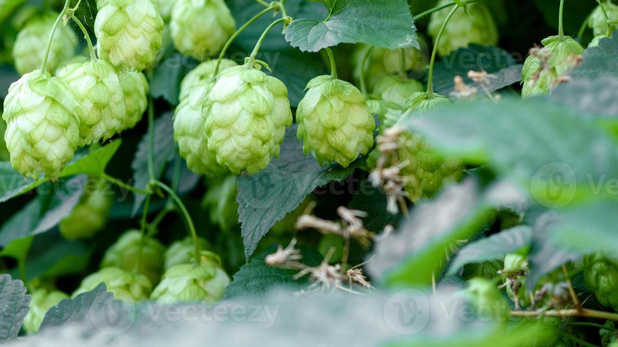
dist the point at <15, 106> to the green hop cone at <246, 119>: 8.0 centimeters.
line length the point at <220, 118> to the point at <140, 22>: 4.7 centimeters.
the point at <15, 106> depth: 38.5 centimeters.
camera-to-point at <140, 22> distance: 40.2 centimeters.
